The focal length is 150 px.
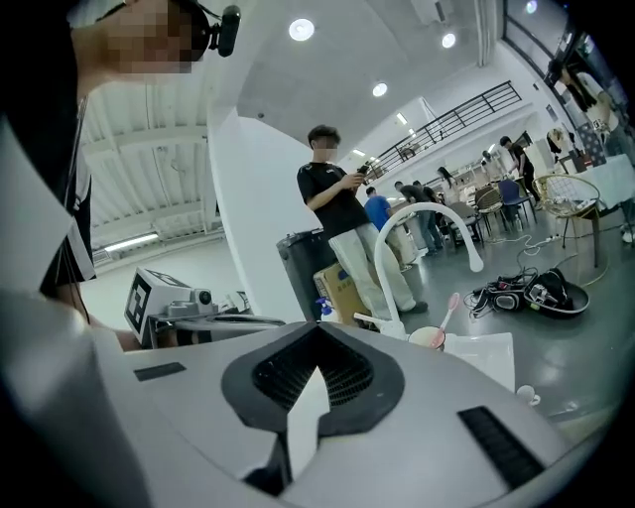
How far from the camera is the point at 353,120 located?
15.397 feet

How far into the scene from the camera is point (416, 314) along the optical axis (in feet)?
3.586

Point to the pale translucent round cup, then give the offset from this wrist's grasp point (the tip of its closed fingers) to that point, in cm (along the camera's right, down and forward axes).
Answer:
(429, 339), offset (22.2, 12.3, 12.3)

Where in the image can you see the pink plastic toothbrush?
[449, 310]

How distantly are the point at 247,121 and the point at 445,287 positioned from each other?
3945 mm

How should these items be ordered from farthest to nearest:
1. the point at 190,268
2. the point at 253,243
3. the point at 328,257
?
1. the point at 190,268
2. the point at 328,257
3. the point at 253,243

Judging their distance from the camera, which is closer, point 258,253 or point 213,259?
point 258,253

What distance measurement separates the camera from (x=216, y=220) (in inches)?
117.09

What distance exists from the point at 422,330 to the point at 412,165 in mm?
6274

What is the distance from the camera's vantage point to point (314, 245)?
4.348ft

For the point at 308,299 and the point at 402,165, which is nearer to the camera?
the point at 308,299

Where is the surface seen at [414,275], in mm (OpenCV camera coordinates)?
(1312, 350, 1871)

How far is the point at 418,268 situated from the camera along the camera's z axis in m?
2.018

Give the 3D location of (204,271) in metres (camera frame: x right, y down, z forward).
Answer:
(-2.968, 0.548, 3.305)

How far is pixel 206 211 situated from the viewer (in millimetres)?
2461

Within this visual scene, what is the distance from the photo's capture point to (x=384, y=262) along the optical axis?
105.7 centimetres

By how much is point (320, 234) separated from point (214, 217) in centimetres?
272.5

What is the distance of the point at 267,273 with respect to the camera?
835 millimetres

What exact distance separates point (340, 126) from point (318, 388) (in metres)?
7.056
